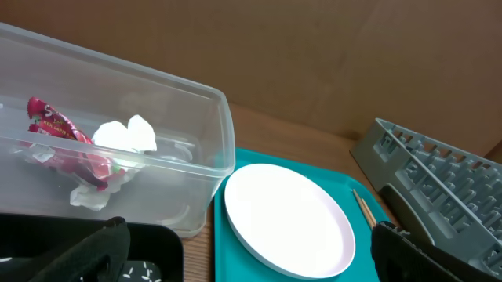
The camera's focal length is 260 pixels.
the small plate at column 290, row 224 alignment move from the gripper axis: 53 mm to the right / 178 mm down.
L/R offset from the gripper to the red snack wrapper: 206 mm to the left.
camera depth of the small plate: 341 mm.
